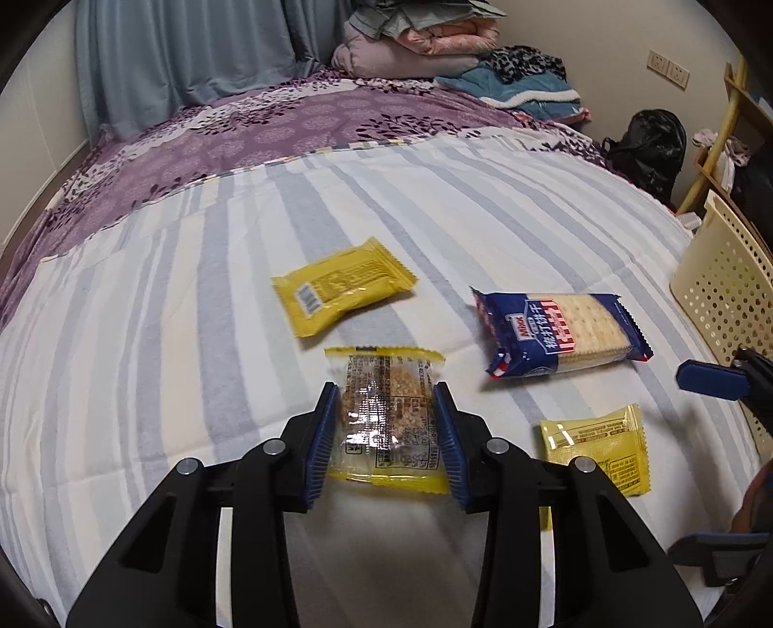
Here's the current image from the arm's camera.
* **the yellow snack packet at (x=355, y=278) overall length:** 7.4 cm
* **camera-to-blue-and-cream striped bed cover distance:** 15.4 cm
* **the yellow snack packet at (x=355, y=278) depth:** 17.0 cm
